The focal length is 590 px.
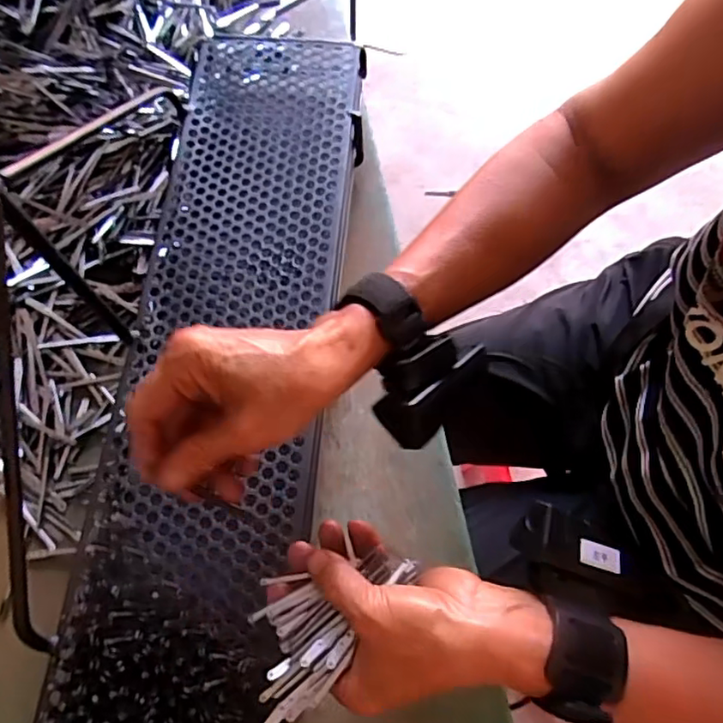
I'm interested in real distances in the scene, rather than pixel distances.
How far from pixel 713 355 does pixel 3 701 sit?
50.5cm

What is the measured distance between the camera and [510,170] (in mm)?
342

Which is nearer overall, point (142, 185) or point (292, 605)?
point (292, 605)

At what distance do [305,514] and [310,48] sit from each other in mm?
398

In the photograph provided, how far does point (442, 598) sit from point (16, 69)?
1.786 feet

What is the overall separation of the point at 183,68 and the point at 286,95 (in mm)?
137

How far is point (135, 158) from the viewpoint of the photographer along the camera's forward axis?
0.517 m

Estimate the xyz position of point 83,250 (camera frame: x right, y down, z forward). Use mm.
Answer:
(-231, -91, 490)

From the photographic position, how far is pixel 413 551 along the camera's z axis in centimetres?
41.9

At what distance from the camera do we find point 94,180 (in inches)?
20.02

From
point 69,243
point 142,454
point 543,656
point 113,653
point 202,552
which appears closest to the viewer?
point 543,656

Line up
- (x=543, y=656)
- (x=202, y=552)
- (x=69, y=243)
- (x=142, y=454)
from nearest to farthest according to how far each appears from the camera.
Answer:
1. (x=543, y=656)
2. (x=142, y=454)
3. (x=202, y=552)
4. (x=69, y=243)

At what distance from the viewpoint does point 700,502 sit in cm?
34.4

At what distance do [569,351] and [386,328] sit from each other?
0.253 metres

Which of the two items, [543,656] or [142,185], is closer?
[543,656]

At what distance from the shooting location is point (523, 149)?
0.348 m

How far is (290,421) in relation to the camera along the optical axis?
0.285m

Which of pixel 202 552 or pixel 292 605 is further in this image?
pixel 202 552

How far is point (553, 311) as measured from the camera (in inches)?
20.47

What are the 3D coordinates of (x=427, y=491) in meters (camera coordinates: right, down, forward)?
(0.049, 0.097, 0.433)

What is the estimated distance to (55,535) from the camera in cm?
43.5

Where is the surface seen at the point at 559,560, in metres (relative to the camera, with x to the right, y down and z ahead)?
(0.099, 0.100, 0.291)

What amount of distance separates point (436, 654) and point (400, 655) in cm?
1.7
